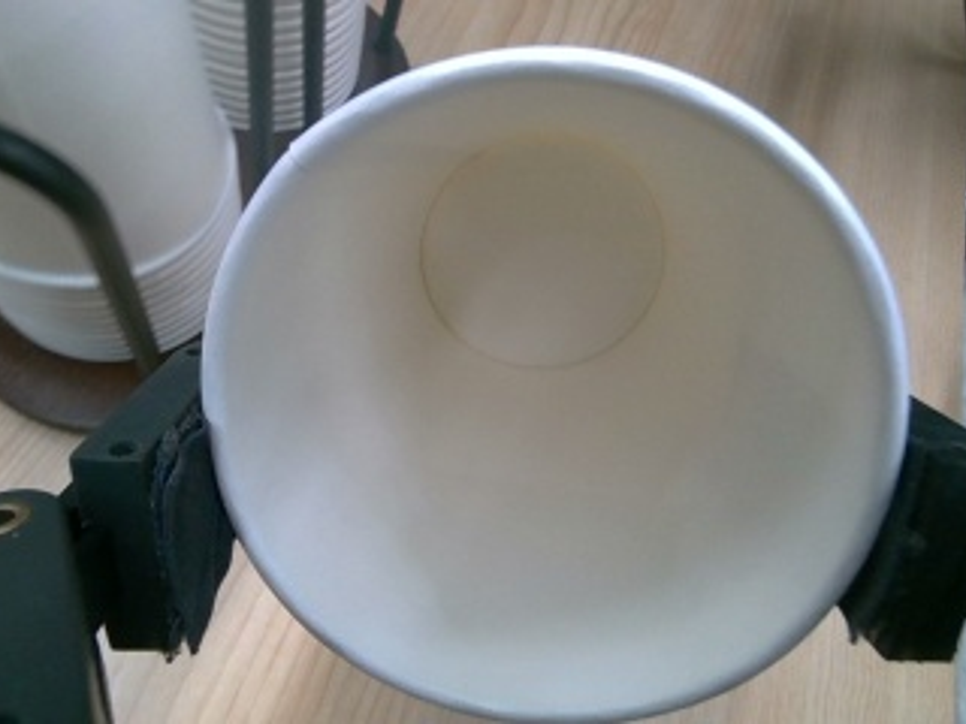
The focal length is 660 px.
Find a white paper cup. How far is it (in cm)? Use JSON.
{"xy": [553, 378], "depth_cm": 12.3}
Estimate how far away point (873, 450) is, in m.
0.070
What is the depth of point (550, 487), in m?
0.102
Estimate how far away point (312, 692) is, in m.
0.184
